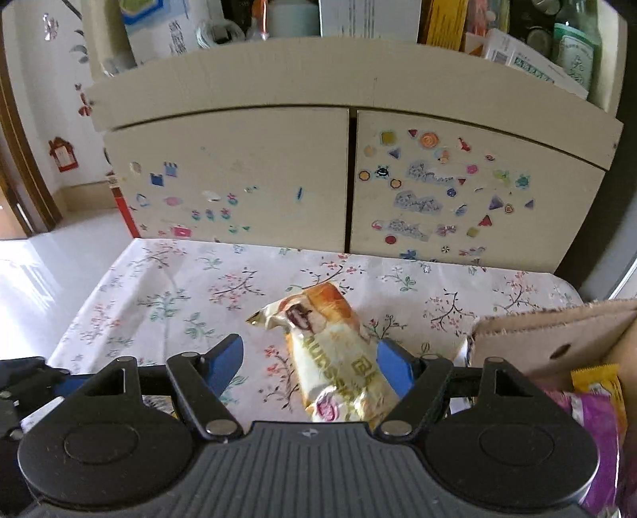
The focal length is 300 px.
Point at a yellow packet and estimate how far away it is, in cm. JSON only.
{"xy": [341, 380], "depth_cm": 16.3}
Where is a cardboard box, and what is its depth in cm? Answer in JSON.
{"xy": [545, 344], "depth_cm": 14.1}
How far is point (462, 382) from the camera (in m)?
0.08
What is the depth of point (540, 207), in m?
0.22
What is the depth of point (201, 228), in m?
0.32
